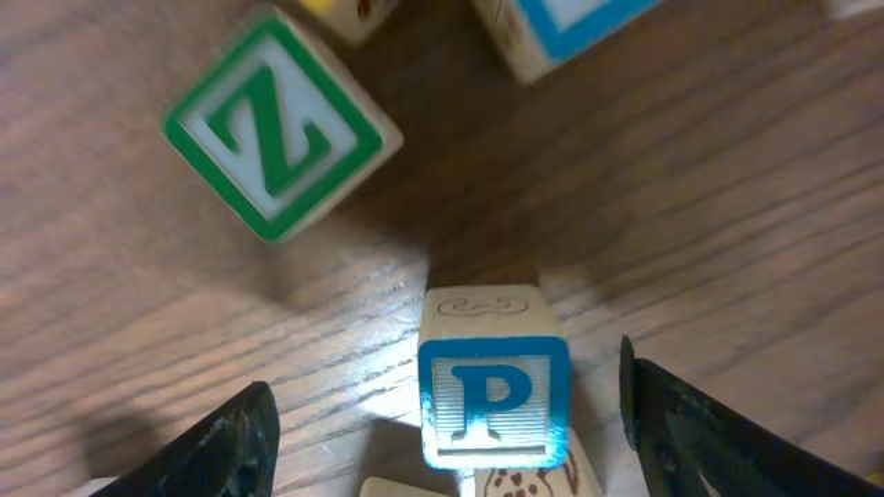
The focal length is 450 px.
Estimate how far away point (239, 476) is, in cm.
7.7
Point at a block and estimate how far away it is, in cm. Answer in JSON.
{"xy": [492, 345], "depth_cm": 8.7}
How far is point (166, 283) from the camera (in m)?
0.118
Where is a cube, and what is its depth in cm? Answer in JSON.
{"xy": [544, 29], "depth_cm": 7.3}
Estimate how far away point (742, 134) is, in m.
0.106
